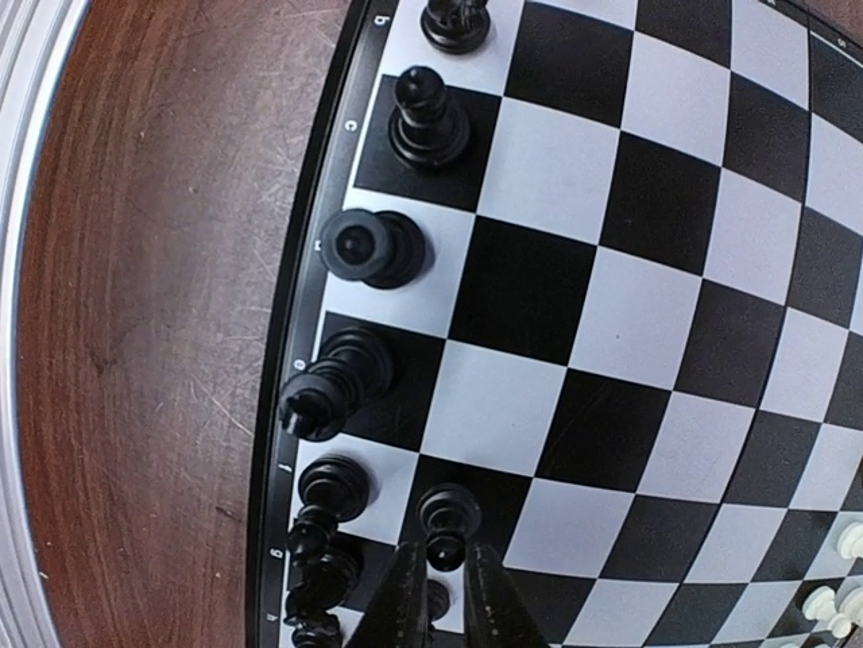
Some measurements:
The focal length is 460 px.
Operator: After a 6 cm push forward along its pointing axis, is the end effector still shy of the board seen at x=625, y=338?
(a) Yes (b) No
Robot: (b) No
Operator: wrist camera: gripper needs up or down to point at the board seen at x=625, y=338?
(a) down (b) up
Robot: (b) up
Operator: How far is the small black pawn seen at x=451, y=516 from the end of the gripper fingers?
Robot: 1.2 cm
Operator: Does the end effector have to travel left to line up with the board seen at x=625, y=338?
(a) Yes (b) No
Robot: (b) No
